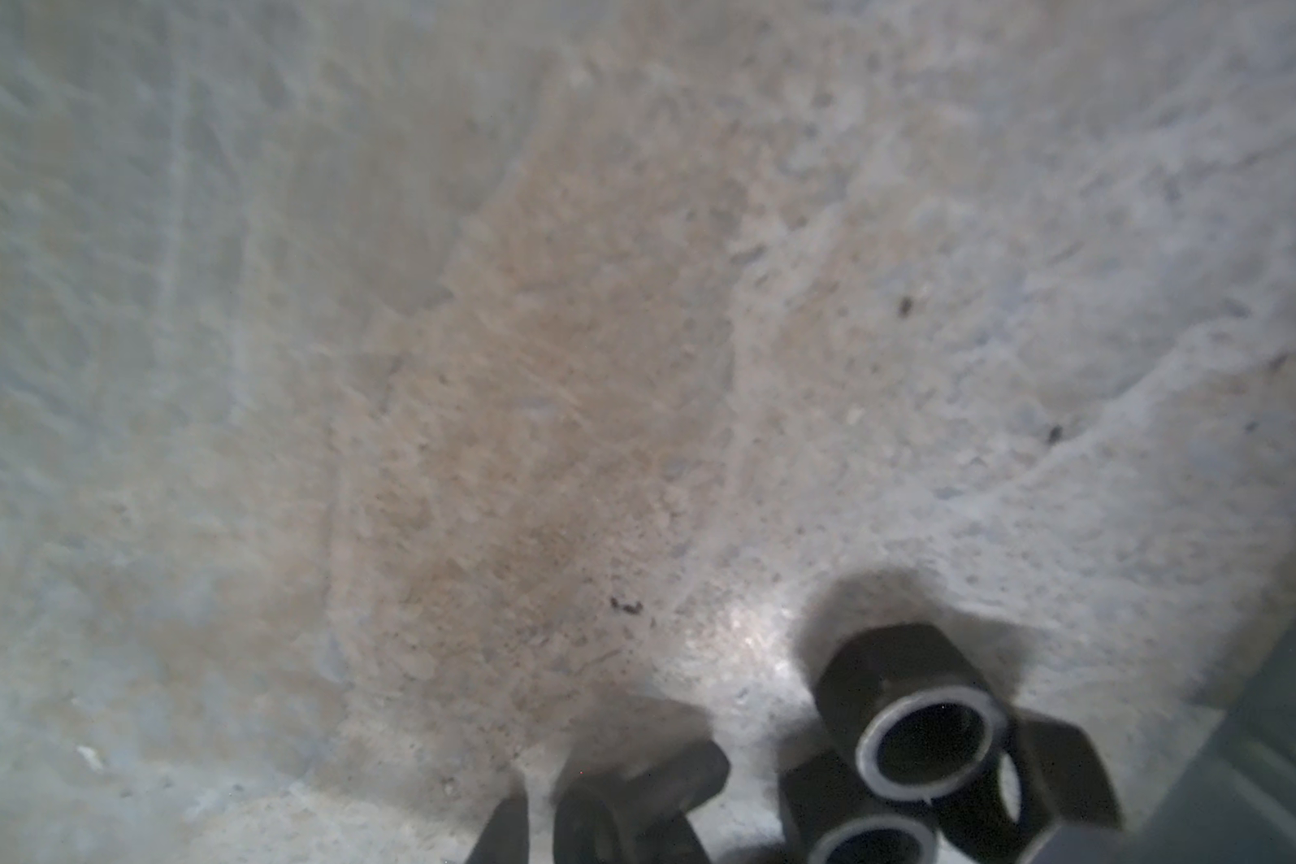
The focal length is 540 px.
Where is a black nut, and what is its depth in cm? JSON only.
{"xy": [913, 716], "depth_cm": 7.9}
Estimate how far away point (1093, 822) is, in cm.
7.0
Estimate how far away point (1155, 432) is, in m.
0.069
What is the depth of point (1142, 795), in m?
0.097
